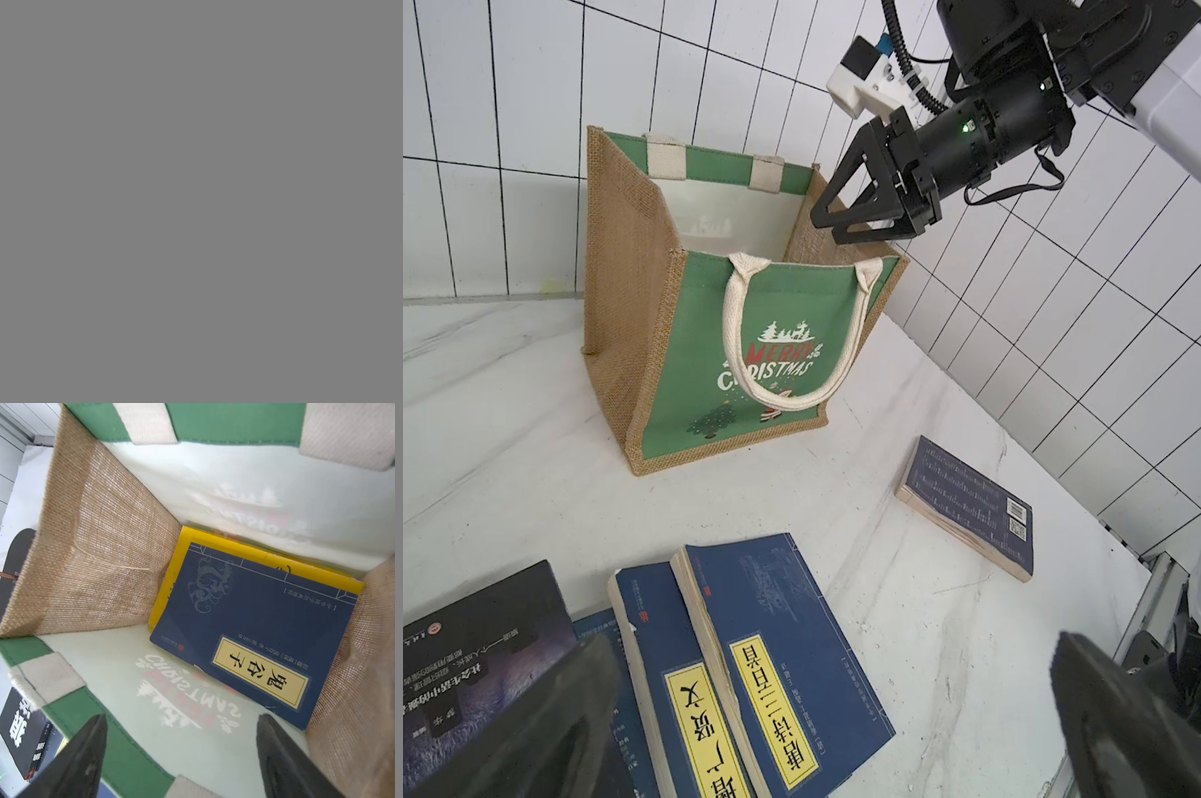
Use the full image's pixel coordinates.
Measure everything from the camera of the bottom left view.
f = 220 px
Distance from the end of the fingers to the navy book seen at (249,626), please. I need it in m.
Approx. 0.17m
